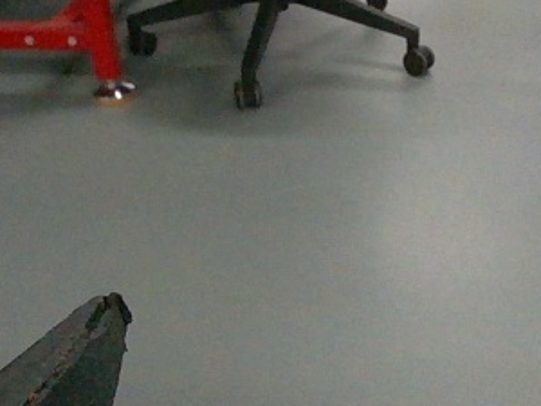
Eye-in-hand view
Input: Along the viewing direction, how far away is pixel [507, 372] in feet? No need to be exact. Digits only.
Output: 3
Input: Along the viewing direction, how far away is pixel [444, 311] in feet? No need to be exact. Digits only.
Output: 3
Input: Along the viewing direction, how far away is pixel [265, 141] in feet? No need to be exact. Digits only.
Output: 4
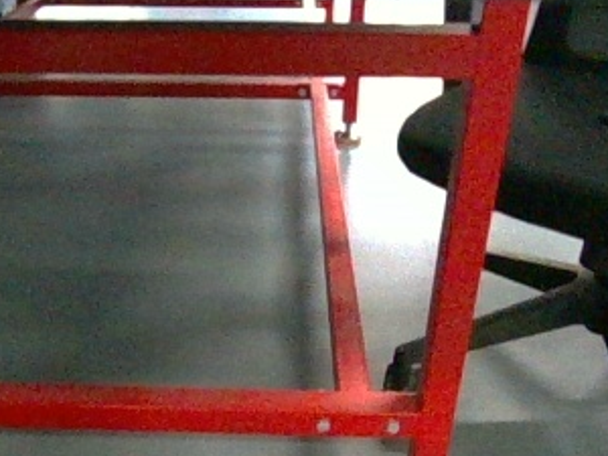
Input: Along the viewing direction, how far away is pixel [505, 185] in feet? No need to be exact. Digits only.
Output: 3
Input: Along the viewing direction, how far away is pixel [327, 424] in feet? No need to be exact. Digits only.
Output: 3
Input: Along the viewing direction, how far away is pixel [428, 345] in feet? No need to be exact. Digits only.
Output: 3
